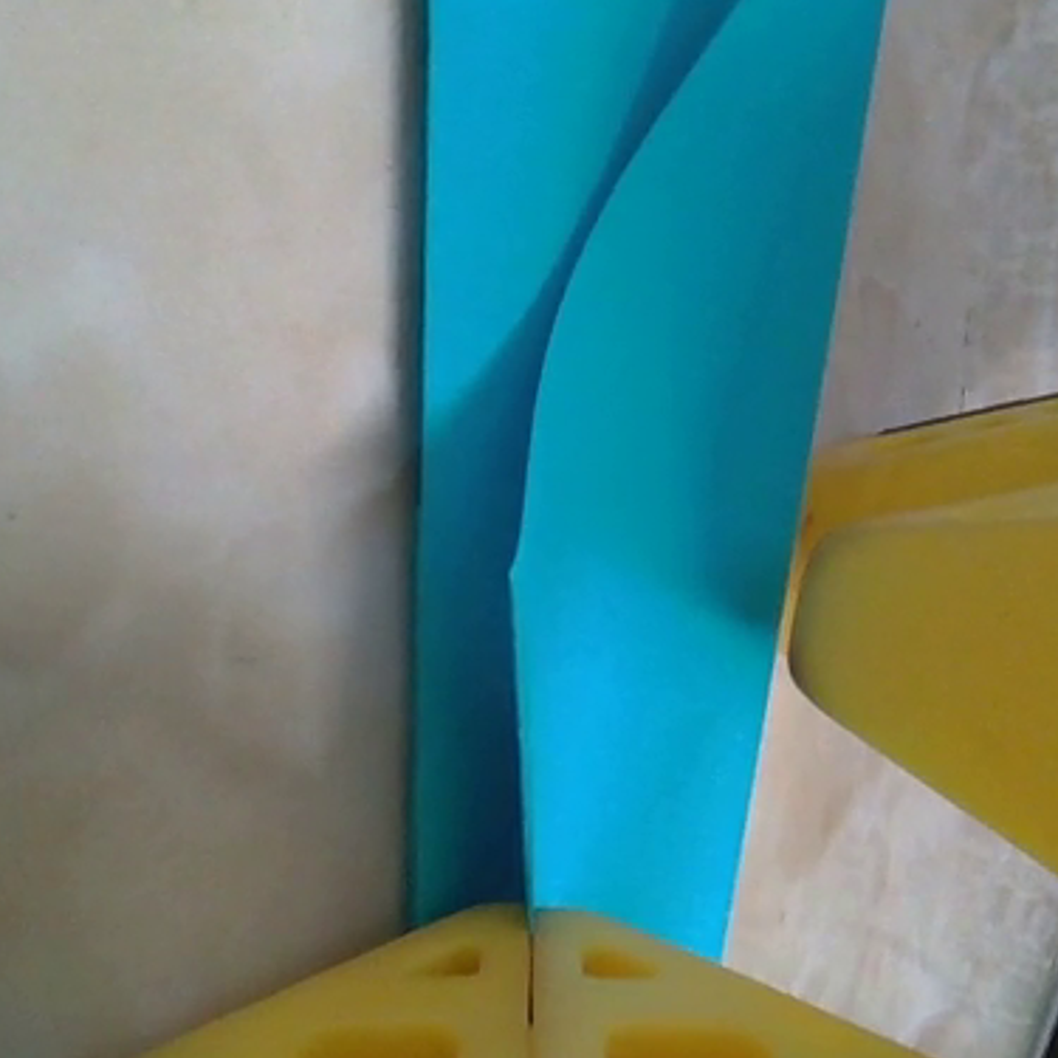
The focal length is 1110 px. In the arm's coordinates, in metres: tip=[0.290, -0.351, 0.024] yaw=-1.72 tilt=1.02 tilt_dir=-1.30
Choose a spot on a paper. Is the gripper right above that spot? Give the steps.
Paper: at (627, 438)
Spot straight below the gripper: (450, 939)
Offset right in the picture ≈ 0.014 m
Offset up in the picture ≈ 0.045 m
Picture right, in the arm's axes = (cos(yaw), sin(yaw)) = (cos(-1.72), sin(-1.72)) = (-0.149, -0.989)
Picture up, in the arm's axes = (-sin(yaw), cos(yaw)) = (0.989, -0.149)
Move = offset right * picture right + offset up * picture up = 0.014 * (-0.149, -0.989) + 0.045 * (0.989, -0.149) = (0.042, -0.021) m
Target = tip + move = (0.290, -0.351) + (0.042, -0.021) = (0.332, -0.372) m
Distance to move = sqrt(0.042^2 + (-0.021)^2) = 0.047 m
Lined up (within 0.02 m)? 0.047 >= 0.02, so no
